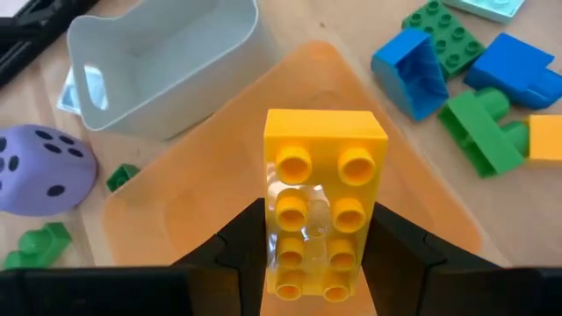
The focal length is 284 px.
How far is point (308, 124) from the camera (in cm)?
7.9
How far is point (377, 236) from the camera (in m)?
0.080
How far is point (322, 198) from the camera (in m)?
0.082
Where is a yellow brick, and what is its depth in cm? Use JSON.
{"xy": [320, 215], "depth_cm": 8.4}
